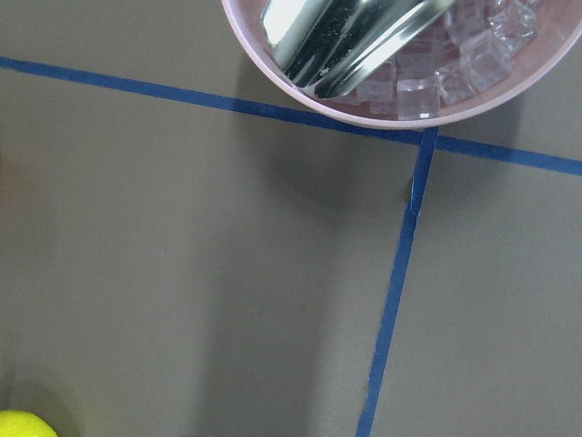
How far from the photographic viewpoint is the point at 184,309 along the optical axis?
330 mm

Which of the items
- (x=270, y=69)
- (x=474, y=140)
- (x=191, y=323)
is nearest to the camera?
(x=270, y=69)

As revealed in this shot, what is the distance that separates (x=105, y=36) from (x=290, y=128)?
171 millimetres

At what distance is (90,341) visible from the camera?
34.0cm

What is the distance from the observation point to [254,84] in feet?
1.058

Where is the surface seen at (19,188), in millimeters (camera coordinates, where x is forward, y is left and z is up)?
(350, 227, 24)

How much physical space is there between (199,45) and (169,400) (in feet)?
0.915

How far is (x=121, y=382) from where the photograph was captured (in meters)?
0.337

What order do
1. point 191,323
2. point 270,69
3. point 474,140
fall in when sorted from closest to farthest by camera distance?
point 270,69 → point 474,140 → point 191,323

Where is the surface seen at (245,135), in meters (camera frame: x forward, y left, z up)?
(0.324, 0.036, 0.063)

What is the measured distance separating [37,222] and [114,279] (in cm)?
8.2

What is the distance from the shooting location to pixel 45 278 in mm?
346

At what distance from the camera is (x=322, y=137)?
1.035 ft

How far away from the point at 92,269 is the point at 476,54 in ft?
1.044

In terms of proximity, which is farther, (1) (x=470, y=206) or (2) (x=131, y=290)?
(2) (x=131, y=290)

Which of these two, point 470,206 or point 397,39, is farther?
point 470,206

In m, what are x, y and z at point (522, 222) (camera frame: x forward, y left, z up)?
(0.296, -0.162, -0.004)

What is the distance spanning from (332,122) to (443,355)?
0.188m

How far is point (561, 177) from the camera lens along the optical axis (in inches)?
11.52

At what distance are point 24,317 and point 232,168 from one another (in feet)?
0.706

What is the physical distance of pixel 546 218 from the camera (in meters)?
0.294

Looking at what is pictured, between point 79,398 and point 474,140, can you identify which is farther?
point 79,398

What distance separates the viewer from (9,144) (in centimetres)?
35.1
